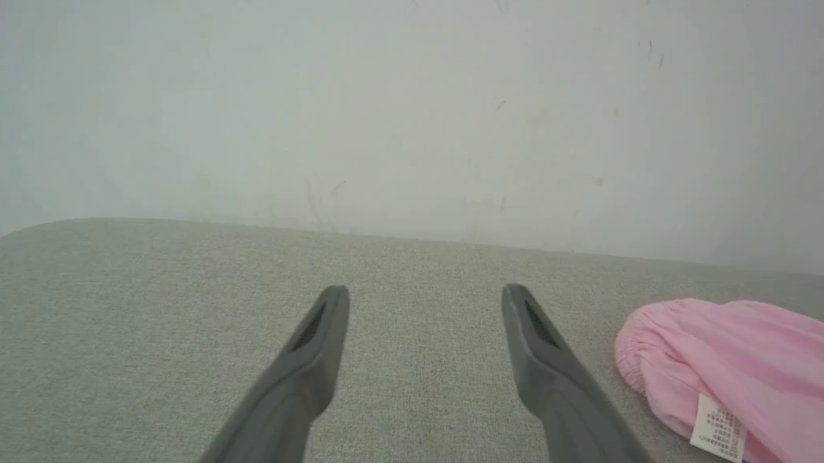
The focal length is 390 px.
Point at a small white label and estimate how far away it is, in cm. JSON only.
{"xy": [720, 431], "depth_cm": 19.4}
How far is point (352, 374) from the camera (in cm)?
23.2
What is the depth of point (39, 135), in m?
0.488
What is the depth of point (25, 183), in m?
0.522
